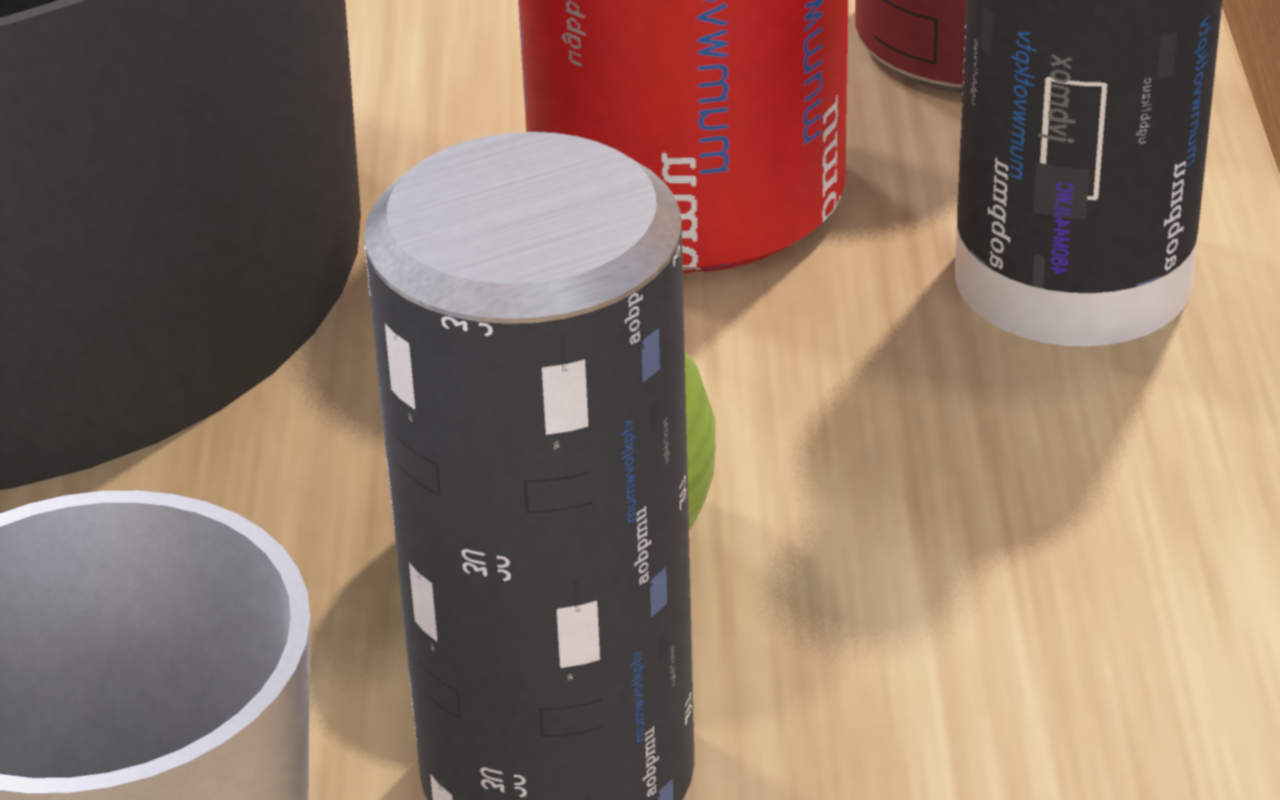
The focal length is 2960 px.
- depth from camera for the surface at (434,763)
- 55.1cm
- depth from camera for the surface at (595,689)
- 52.6cm
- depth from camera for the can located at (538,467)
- 49.3cm
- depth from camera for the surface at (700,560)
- 62.5cm
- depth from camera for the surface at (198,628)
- 49.7cm
